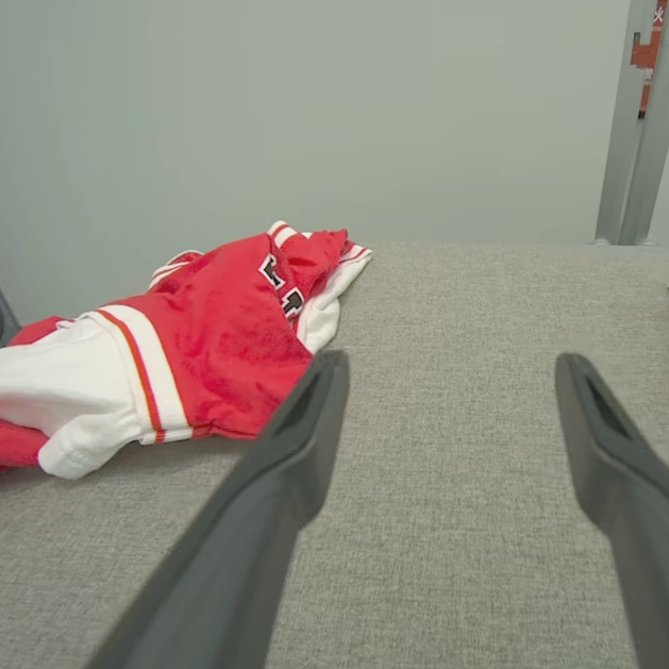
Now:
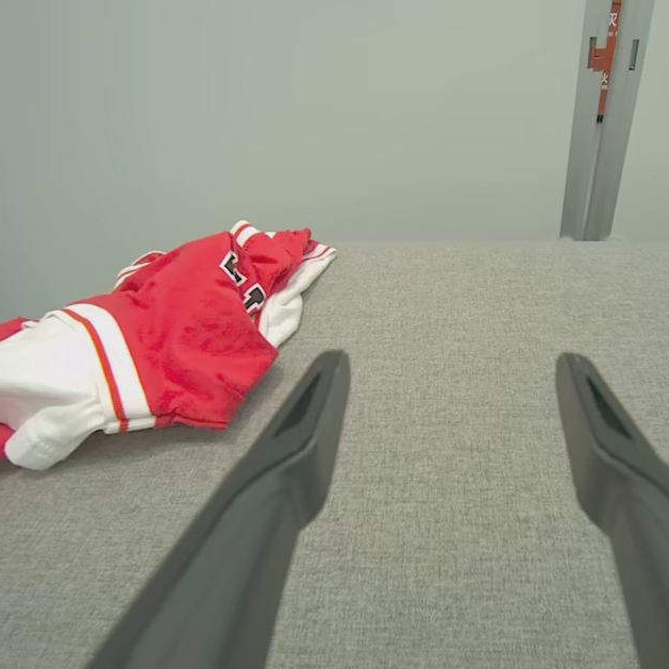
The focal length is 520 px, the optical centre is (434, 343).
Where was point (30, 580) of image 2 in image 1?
[62, 598]
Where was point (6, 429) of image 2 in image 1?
[40, 435]
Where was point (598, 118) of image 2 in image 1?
[639, 115]
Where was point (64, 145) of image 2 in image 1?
[97, 138]
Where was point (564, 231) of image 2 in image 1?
[599, 233]
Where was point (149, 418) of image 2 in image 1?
[186, 429]
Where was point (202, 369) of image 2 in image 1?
[241, 378]
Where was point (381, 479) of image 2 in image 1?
[426, 501]
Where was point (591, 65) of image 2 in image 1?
[635, 61]
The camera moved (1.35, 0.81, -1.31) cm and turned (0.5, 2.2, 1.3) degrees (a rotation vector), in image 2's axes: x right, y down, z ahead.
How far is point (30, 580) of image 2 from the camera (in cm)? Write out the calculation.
Match in image 1: (62, 598)
Lens distortion: too large to triangulate
Depth by eye ≈ 19.7 cm
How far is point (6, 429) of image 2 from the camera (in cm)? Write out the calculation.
Match in image 1: (40, 435)
Lens distortion: too large to triangulate
Depth by eye ≈ 23.9 cm
